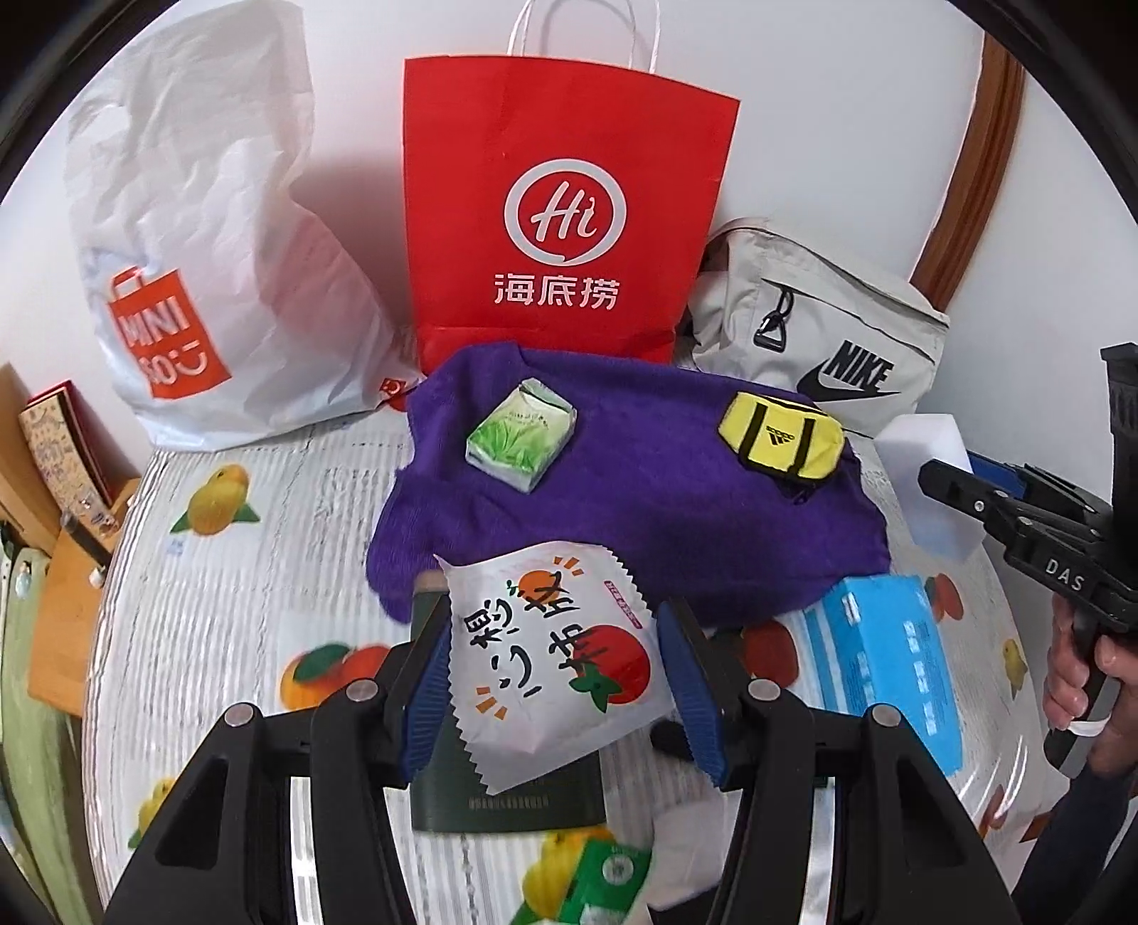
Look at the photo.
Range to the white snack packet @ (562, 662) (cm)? 10.2 cm.
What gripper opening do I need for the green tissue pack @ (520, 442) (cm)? 5.8 cm.
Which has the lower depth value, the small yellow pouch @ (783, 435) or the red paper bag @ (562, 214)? The red paper bag.
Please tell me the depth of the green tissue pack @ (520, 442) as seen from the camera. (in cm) 29.1 cm.
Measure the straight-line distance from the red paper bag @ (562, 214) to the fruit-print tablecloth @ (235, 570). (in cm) 33.1 cm.
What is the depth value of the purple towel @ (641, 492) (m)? 0.315 m.
